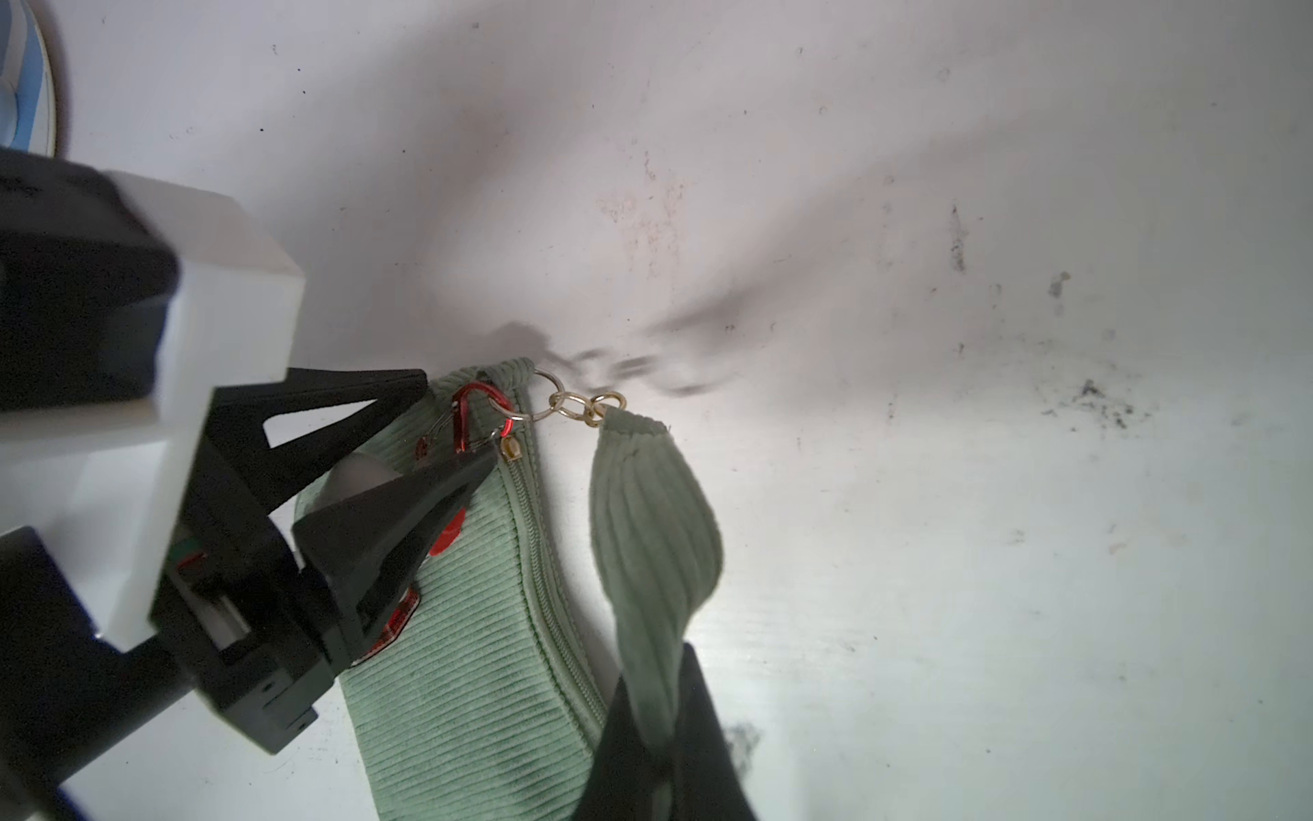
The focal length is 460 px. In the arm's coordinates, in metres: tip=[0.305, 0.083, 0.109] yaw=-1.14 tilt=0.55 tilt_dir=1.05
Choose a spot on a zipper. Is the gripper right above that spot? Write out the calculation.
Zipper: pixel (541, 568)
Where the gripper would land: (743, 533)
Offset right in the image ~ -0.089 m
Offset up in the image ~ -0.021 m
Image right, in the arm's axes = (cos(yaw), sin(yaw)) = (cos(-1.14), sin(-1.14)) = (0.418, -0.909)
Image up, in the arm's axes = (-sin(yaw), cos(yaw)) = (0.909, 0.418)
Move = offset right * image right + offset up * image up = -0.089 * (0.418, -0.909) + (-0.021) * (0.909, 0.418) = (-0.056, 0.072) m
New position = tip + move = (0.305, 0.083) + (-0.056, 0.072) = (0.249, 0.155) m
Length of the move = sqrt((-0.056)**2 + 0.072**2) = 0.091 m
Lined up (within 0.02 m)? 0.091 >= 0.02, so no
